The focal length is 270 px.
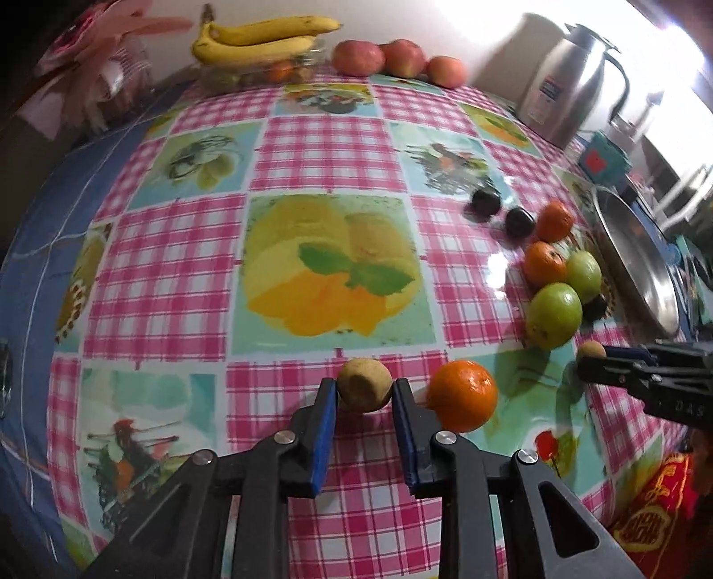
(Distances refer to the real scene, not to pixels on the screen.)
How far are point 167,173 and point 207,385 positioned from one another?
19.7cm

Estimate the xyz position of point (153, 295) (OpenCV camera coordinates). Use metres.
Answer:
(-0.132, -0.012, 0.137)

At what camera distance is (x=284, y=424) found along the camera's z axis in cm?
12.3

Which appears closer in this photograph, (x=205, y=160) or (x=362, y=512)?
(x=362, y=512)

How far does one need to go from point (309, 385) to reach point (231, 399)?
0.137 feet

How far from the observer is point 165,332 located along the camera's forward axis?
130 mm

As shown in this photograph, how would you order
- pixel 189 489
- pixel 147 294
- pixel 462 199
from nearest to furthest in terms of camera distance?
pixel 189 489 < pixel 147 294 < pixel 462 199

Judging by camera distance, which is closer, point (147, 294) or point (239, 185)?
point (147, 294)

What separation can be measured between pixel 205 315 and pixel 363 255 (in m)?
0.102

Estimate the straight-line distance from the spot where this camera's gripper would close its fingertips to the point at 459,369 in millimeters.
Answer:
48

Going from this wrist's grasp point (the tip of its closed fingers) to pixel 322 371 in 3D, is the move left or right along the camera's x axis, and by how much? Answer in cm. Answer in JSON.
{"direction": "left", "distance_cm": 2.0}

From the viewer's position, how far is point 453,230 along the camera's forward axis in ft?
0.618

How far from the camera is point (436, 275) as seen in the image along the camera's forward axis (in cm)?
17.0

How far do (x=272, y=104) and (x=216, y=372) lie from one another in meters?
0.289

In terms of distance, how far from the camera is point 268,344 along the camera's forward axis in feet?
0.453

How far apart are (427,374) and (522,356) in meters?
0.070

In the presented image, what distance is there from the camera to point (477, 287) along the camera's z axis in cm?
17.1

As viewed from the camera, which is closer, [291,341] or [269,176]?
[291,341]

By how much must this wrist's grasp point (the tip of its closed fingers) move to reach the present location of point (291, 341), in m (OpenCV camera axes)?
(-0.036, -0.020, 0.010)

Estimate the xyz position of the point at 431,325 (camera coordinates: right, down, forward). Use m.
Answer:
(0.041, 0.007, 0.155)

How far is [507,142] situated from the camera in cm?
27.4

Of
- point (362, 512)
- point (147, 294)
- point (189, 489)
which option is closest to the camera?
point (189, 489)

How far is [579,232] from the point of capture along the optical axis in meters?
0.227

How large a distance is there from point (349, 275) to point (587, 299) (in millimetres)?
185

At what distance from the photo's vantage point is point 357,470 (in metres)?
0.118

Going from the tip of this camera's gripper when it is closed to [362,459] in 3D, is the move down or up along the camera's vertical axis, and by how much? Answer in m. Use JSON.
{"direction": "down", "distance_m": 0.037}

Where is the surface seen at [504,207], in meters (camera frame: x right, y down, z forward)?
(0.130, -0.097, 0.212)
